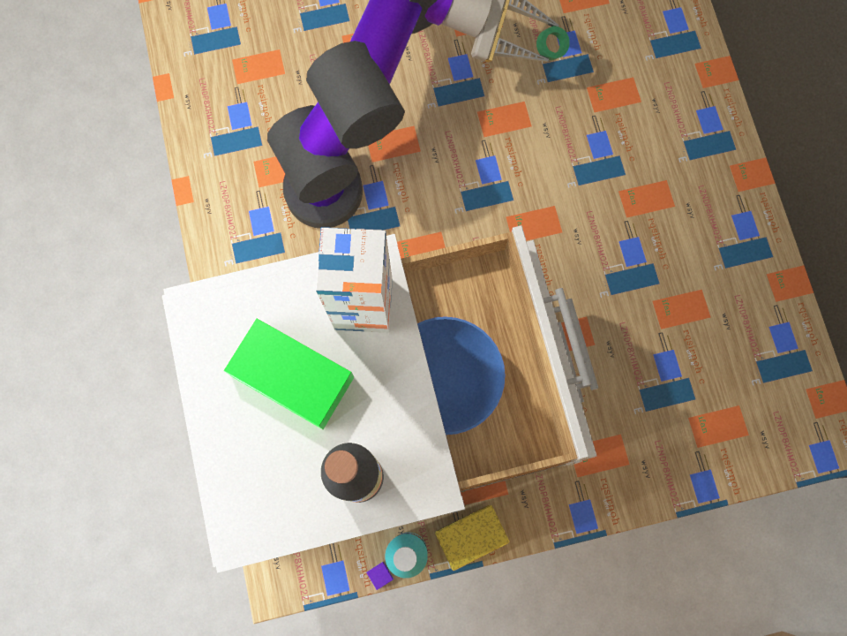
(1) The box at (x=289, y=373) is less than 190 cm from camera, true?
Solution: Yes.
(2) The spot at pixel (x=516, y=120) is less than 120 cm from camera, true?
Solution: No.
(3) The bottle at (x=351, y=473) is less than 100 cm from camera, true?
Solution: Yes.
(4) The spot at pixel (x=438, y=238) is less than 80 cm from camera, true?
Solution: No.
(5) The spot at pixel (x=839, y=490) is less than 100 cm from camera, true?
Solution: No.
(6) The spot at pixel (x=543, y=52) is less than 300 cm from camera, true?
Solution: Yes.
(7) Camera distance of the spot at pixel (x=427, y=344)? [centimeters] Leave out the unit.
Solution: 113
